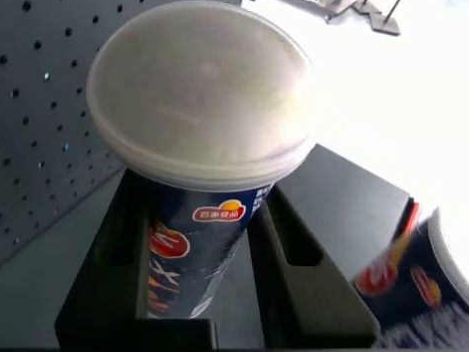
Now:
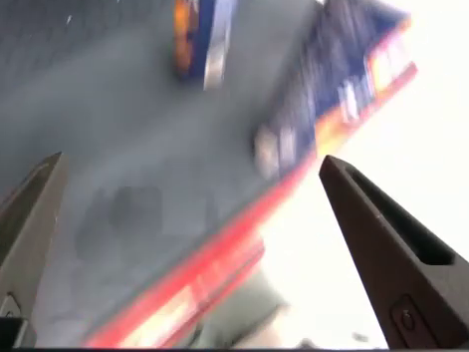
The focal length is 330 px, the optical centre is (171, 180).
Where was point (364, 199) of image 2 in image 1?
on the gripper
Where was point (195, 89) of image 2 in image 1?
hidden
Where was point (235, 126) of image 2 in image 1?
[242, 325]
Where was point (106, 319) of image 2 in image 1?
out of view
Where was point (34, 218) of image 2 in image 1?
on the gripper
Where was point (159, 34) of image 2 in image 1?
hidden
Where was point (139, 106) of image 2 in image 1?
hidden
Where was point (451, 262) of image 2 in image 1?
on the gripper
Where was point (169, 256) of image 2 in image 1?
out of view
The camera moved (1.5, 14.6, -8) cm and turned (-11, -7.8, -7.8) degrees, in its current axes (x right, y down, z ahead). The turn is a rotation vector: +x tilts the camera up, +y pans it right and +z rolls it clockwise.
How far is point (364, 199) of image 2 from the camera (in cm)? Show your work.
In image 1: it moves with the camera, so can't triangulate
Depth by eye ≈ 10.3 cm
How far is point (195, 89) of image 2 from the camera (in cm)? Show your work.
In image 1: hidden, so can't triangulate
Depth by eye ≈ 41.1 cm
